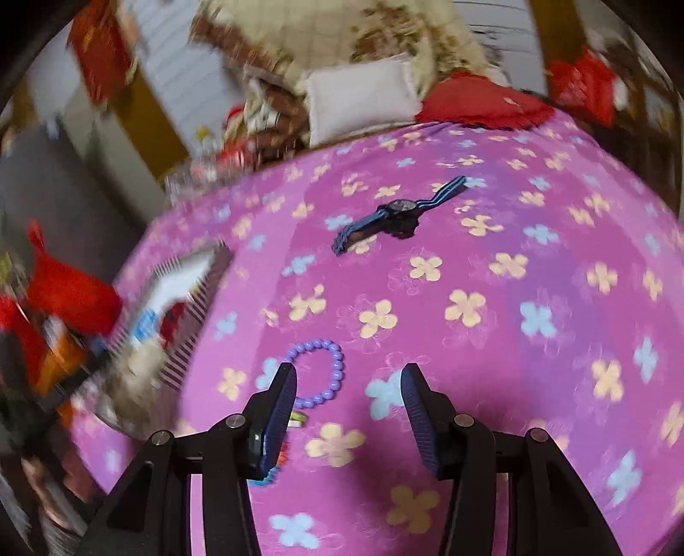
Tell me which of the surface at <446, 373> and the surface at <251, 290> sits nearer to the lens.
The surface at <446, 373>.

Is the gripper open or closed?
Open

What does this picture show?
A black two-fingered gripper reaches over a purple floral cloth with bracelets, a watch-like band and an open box on it, with cushions at the back.

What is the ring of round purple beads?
A beaded bracelet

